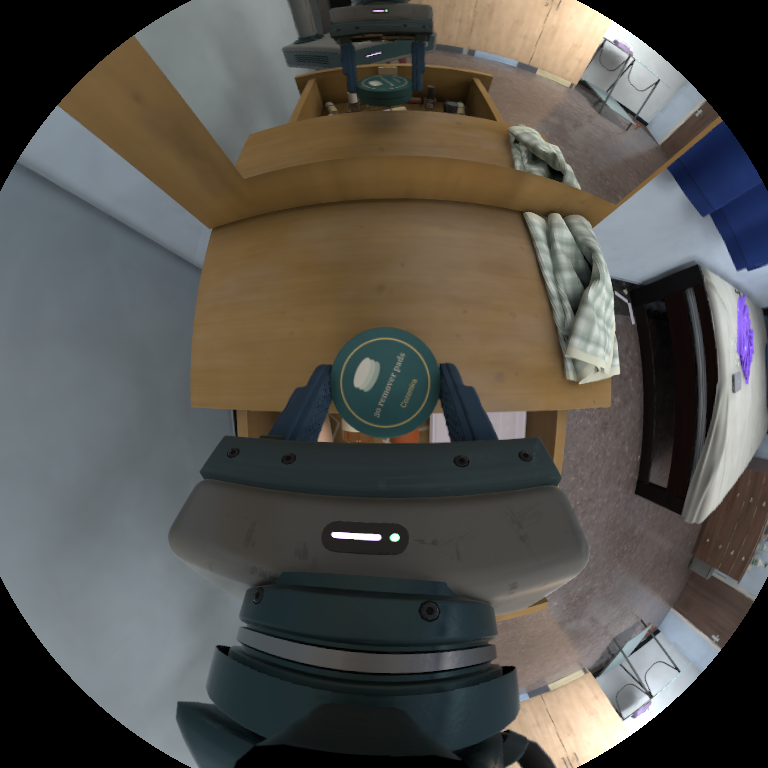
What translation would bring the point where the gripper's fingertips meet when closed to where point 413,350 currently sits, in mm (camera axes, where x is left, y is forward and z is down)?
(-16, -15, -15)

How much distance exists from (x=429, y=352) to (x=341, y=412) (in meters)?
0.06

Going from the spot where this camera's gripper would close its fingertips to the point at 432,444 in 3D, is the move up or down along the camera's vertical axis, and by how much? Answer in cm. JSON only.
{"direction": "down", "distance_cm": 2.3}

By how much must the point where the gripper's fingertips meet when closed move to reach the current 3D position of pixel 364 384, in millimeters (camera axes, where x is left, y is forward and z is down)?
(12, -14, 5)

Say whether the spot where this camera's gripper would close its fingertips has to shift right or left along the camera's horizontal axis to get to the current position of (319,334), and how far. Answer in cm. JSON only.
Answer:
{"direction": "left", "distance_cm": 5.6}

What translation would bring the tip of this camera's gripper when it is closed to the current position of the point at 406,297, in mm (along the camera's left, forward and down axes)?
(-18, 48, -69)

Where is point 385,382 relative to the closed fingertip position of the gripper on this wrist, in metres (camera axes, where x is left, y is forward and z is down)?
(0.000, -0.014, 0.003)

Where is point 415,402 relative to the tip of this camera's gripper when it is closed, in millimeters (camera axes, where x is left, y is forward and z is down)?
(-17, -15, 15)

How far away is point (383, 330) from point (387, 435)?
62mm

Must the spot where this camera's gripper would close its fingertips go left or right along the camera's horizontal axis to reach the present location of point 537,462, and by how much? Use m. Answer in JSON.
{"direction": "right", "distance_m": 0.044}

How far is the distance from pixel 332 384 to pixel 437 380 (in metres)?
0.06

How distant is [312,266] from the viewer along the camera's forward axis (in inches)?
8.48

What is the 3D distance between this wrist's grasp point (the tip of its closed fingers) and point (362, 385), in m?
0.02

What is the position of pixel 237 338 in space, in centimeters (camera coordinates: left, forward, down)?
(14.0, 21.8, -4.4)

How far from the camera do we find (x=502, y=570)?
0.129ft

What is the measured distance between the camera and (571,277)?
0.617 feet

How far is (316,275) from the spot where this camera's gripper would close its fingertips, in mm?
124

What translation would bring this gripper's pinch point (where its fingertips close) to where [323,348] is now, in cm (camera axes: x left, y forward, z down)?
(5.3, 5.1, -2.6)

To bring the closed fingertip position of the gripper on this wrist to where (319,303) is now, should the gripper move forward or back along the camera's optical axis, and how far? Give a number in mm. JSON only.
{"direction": "forward", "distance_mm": 51}

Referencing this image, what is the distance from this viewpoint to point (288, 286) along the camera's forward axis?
21.6cm
